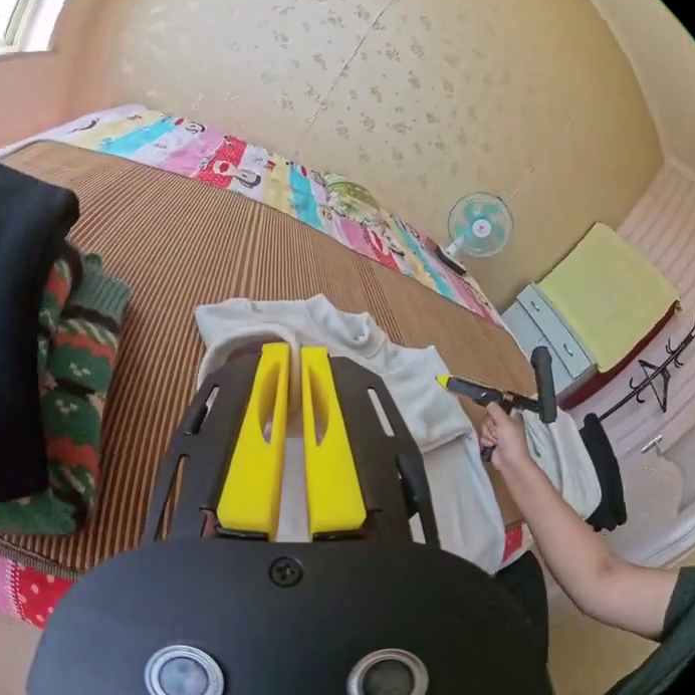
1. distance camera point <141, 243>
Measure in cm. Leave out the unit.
37.8
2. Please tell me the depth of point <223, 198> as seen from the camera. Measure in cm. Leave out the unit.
62.2
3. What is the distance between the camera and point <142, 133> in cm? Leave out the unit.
66.6
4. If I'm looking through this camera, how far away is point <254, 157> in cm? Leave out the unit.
102.4
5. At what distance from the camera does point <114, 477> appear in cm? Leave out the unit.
18.0
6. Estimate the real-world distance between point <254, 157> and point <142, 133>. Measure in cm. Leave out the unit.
48.8
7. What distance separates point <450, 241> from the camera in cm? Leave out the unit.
177.9
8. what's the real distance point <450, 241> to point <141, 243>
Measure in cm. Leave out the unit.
182.2
